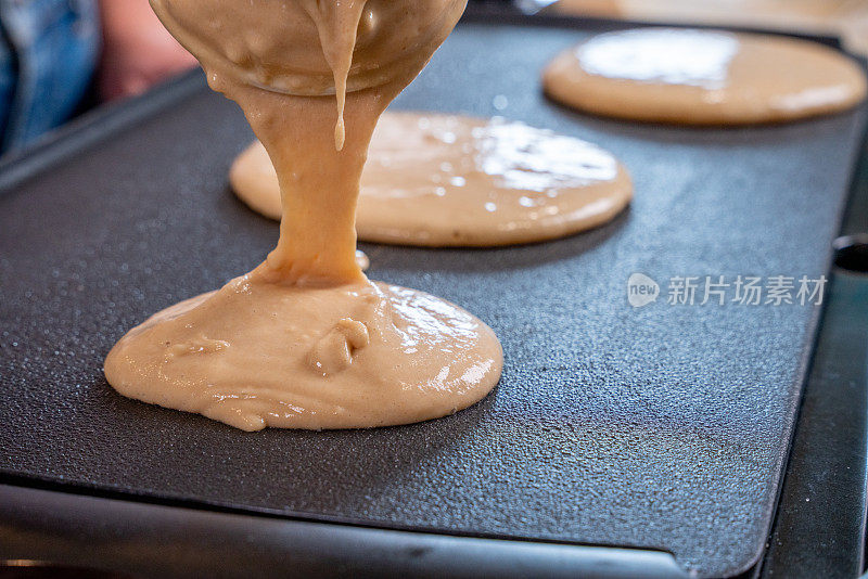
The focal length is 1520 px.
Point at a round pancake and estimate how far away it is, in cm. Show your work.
Pixel: (464, 181)
Endpoints: (230, 178), (630, 184)
Apparent span = √((630 − 230)² + (184 − 178)²) = 400 px
Real span ≈ 12.3 cm
Depth = focal length × real span ÷ apparent span = 1520 × 12.3 ÷ 400 = 46.7 cm
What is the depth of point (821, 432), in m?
0.38
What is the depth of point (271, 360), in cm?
36.2
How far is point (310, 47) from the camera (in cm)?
35.1
